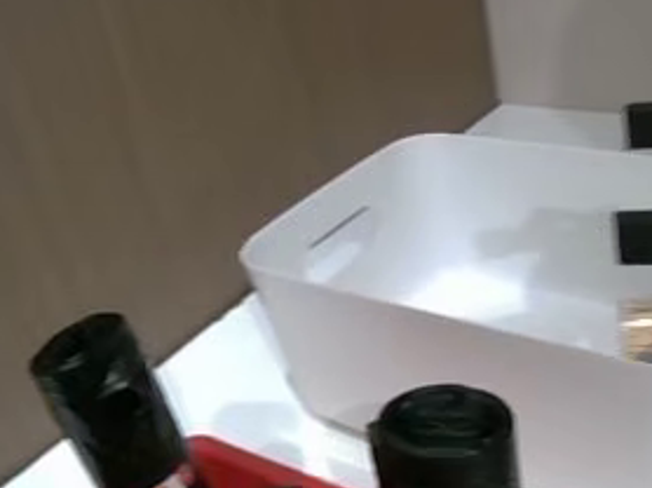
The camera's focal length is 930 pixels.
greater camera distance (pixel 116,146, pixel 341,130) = pixel 341,130
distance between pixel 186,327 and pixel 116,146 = 14.8 cm
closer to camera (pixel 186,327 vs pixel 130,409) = pixel 130,409
